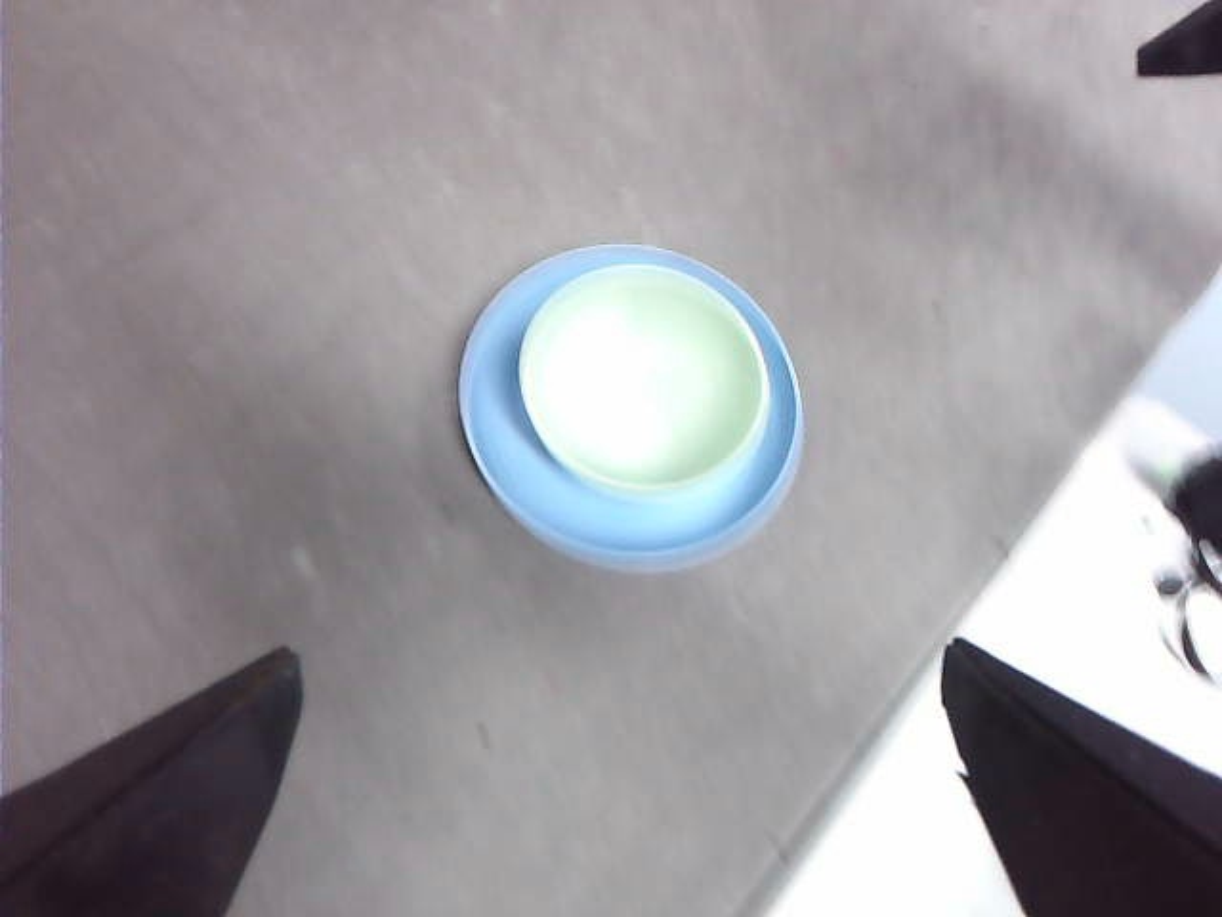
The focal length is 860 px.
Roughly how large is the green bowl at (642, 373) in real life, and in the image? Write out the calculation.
True span ≈ 13.7 cm
Edges: (520, 378), (766, 378)
Apparent span = 766 − 520 = 246 px
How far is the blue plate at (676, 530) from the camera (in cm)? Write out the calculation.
True span ≈ 21.2 cm
Edges: (555, 256), (707, 559)
Apparent span = √((707 − 555)² + (559 − 256)²) = 339 px
Depth = focal length × true span / apparent span = 860 × 21.2 / 339 = 53.8 cm
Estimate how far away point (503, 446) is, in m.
0.504
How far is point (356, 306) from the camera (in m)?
0.543
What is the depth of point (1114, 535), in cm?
53.3
